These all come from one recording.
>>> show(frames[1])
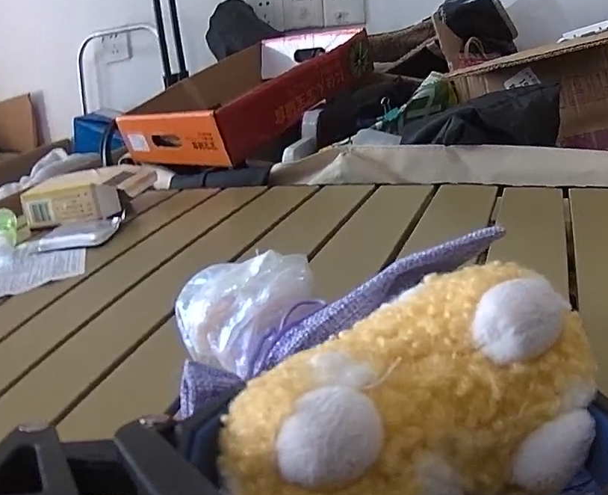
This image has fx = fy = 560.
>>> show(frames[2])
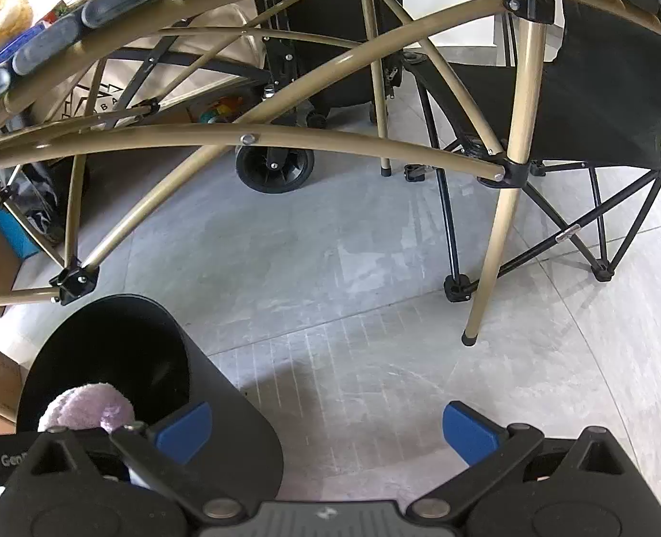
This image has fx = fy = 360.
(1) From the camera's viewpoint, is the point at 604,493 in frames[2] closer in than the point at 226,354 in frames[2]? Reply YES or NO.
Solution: YES
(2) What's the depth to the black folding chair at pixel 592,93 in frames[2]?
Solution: Approximately 412 mm.
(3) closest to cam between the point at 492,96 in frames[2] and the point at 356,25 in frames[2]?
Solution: It's the point at 492,96 in frames[2].
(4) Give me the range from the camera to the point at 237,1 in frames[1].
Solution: I'd estimate 1065 mm.
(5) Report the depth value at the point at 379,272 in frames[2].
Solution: Its depth is about 610 mm.
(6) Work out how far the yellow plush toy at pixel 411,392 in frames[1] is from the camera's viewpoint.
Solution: About 100 mm from the camera.
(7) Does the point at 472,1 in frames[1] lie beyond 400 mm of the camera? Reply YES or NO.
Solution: YES
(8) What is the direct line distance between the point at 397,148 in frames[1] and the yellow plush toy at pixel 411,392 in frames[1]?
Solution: 487 mm or so.
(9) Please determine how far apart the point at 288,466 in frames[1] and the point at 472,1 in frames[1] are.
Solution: About 853 mm.
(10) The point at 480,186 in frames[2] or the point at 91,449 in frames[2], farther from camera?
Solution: That's the point at 480,186 in frames[2].
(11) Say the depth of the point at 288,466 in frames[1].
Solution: Around 93 mm.
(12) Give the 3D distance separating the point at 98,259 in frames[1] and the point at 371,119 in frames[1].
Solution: Looks like 370 mm.
